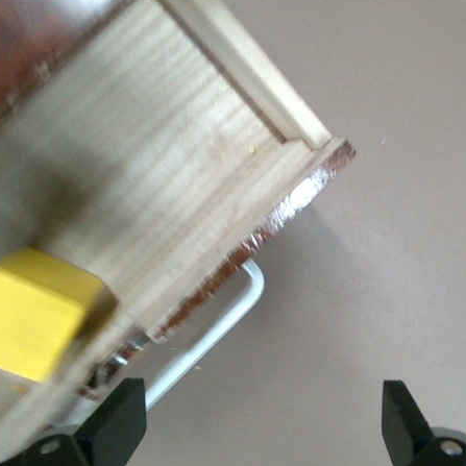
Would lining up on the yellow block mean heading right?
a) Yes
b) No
b

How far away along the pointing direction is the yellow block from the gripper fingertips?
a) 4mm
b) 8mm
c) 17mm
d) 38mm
d

